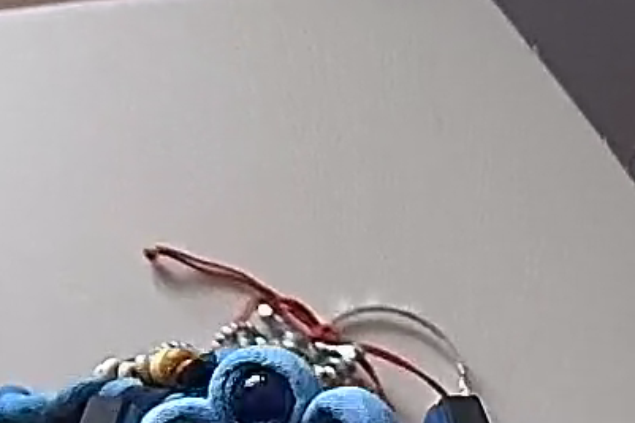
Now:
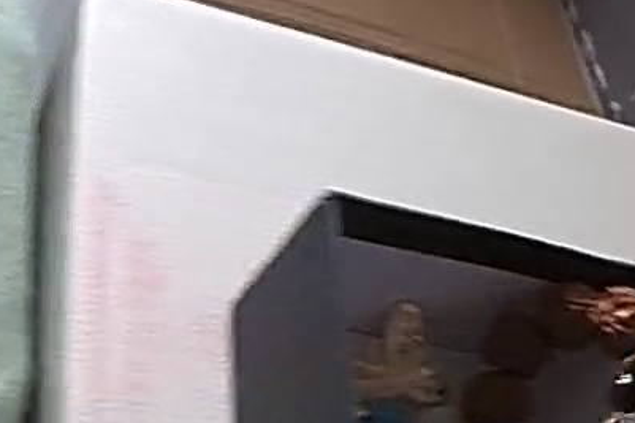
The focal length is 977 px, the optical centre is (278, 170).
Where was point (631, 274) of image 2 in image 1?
out of view
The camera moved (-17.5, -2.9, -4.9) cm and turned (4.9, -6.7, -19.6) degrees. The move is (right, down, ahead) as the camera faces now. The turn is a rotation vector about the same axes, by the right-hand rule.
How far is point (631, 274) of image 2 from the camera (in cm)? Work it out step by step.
In image 1: out of view, so can't triangulate
Depth by eye ≈ 26.0 cm
